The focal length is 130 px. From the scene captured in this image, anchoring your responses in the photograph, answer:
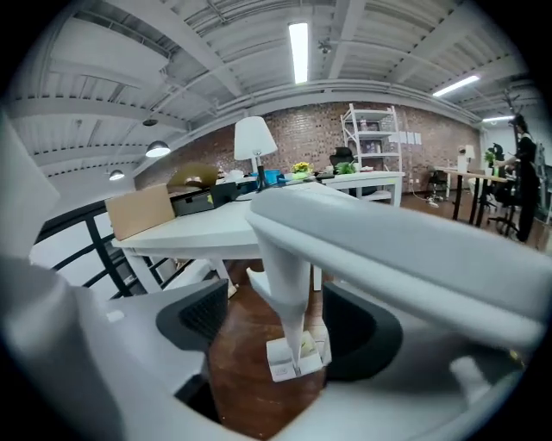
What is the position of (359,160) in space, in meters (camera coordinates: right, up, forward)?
(1.656, 1.083, 2.081)

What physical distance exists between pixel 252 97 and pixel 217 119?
1.087 metres

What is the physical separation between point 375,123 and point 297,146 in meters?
2.026

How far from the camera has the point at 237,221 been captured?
0.223 meters

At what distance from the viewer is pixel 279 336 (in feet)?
2.004

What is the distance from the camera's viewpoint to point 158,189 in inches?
14.67

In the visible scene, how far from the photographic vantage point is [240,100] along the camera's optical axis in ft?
6.999

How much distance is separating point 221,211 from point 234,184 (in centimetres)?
27.1

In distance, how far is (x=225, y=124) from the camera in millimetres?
2816

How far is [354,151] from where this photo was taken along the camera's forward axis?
2.476 meters

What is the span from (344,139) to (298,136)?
3.445ft

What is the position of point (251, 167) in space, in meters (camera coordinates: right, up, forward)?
(-0.507, 1.256, 3.113)

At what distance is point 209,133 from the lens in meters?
3.006

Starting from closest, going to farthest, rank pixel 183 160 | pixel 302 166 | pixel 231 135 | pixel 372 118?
pixel 302 166, pixel 372 118, pixel 231 135, pixel 183 160

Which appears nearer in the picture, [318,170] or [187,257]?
[187,257]

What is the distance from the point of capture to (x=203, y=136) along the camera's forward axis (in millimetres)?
3053

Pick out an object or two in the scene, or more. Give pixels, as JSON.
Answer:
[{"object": "handle", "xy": [289, 257]}]

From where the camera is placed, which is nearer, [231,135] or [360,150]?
[360,150]
